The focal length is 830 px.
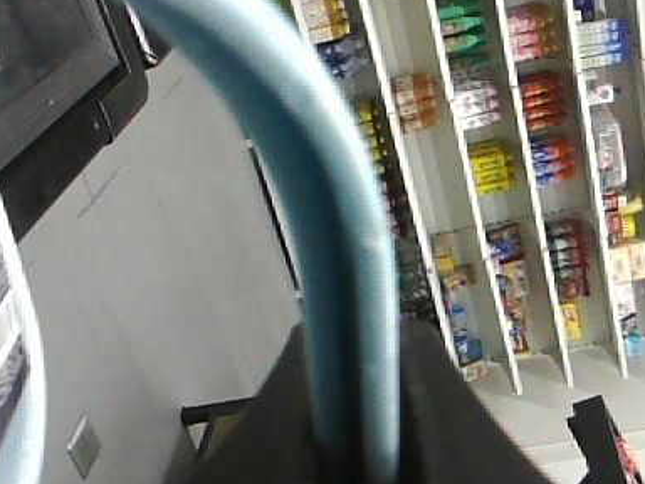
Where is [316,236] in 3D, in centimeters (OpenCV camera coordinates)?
(-0.1, -0.1, 8.7)

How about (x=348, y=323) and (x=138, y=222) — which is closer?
(x=348, y=323)

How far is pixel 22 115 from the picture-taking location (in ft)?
1.896

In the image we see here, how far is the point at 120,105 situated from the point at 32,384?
1.632 feet

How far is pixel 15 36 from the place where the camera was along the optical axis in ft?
1.987

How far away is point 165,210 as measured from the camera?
2.969 meters

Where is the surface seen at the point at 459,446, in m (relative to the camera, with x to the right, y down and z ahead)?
(0.013, 0.020, 0.082)

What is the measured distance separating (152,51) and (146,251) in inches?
79.26

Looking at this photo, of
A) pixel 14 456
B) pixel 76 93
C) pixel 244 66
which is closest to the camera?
pixel 244 66

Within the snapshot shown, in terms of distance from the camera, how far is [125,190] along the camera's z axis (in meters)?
2.691

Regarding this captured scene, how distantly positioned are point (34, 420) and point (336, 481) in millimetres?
206

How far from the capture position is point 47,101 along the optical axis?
0.611 meters

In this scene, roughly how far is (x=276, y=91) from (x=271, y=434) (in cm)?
3.4

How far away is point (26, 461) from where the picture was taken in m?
0.256

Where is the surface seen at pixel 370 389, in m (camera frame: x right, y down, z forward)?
(0.005, 0.016, 0.092)

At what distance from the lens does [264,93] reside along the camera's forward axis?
0.079 meters

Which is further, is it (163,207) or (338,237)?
(163,207)

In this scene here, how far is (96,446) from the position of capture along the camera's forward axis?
7.485 ft

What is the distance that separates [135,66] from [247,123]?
71.9cm

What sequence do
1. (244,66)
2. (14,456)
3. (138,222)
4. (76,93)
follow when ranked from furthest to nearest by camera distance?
(138,222) > (76,93) > (14,456) > (244,66)

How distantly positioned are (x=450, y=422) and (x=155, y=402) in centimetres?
266.8

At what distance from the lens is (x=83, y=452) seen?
2.211 metres

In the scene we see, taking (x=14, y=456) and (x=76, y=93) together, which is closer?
(x=14, y=456)
